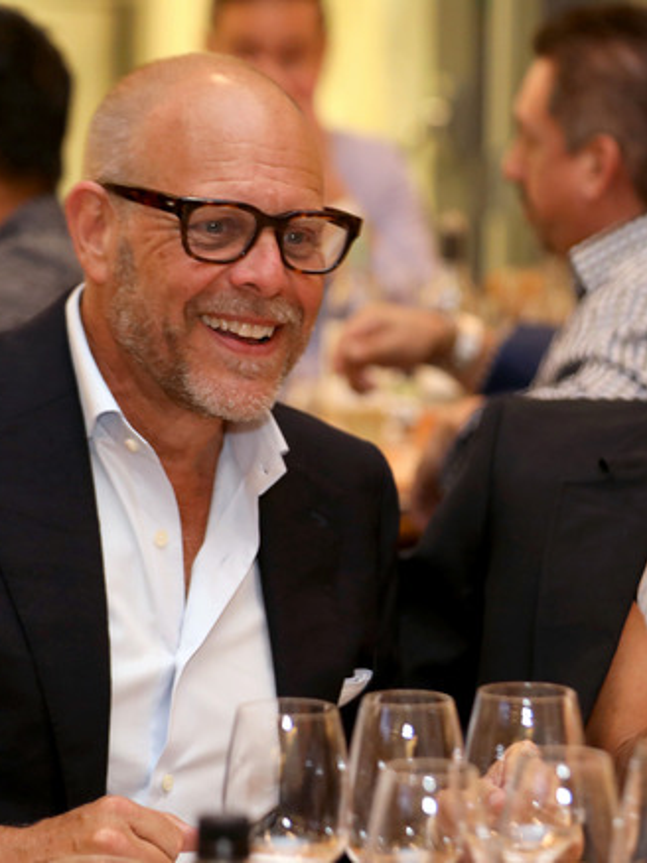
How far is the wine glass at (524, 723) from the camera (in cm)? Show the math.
Opposite edges: (466, 733), (583, 733)
True size ~ 10.2 cm
Size in pixels = 583 - 466 = 117 px
Focal length ~ 1860 px
Distance from the camera = focal length * true size / size in pixels = 1860 * 10.2 / 117 = 162.2 cm
